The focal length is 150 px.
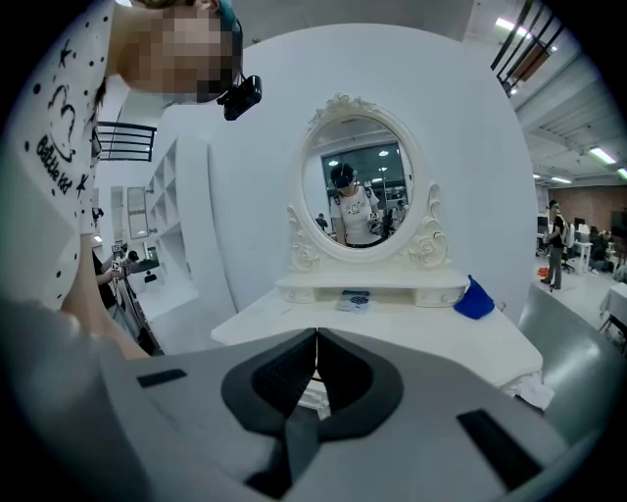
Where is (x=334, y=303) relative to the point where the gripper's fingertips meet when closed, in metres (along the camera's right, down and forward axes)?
(0.081, 0.142, 0.460)

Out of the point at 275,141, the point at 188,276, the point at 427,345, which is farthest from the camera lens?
the point at 188,276

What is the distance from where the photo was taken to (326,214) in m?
0.622

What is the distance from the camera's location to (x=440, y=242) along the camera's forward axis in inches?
17.68

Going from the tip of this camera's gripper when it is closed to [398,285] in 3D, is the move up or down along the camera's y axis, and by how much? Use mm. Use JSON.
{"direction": "down", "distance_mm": 51}

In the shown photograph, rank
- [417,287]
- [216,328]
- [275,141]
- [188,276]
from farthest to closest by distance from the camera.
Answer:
[188,276] > [275,141] > [216,328] > [417,287]

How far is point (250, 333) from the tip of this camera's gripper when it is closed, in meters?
0.444

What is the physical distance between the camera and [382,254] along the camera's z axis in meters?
0.547

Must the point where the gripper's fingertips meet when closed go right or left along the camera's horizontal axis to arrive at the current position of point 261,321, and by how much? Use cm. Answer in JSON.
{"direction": "left", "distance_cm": 19.6}

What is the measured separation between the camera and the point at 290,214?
25.61 inches

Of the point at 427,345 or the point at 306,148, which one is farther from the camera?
the point at 306,148

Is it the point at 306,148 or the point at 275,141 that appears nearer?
the point at 306,148

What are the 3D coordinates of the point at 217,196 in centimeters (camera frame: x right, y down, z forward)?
(-67.9, -39.9, 88.3)

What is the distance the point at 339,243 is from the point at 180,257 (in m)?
1.570

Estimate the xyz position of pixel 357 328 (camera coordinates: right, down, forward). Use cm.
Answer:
(12.3, 22.3, 40.7)

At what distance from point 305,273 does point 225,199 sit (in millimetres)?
723

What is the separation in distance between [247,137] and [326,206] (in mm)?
656

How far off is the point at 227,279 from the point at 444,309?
4.160 ft

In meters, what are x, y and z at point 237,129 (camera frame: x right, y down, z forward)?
(-0.491, -0.779, 0.705)

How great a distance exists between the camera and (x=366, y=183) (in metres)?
0.537

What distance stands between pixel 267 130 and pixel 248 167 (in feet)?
0.744

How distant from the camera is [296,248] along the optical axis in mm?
685

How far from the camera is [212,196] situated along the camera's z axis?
91.2 cm

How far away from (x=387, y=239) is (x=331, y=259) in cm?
24.2

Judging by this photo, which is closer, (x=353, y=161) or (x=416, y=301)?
(x=416, y=301)

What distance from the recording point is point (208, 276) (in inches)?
34.84

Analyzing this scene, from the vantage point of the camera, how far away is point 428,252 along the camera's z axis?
47.2 centimetres
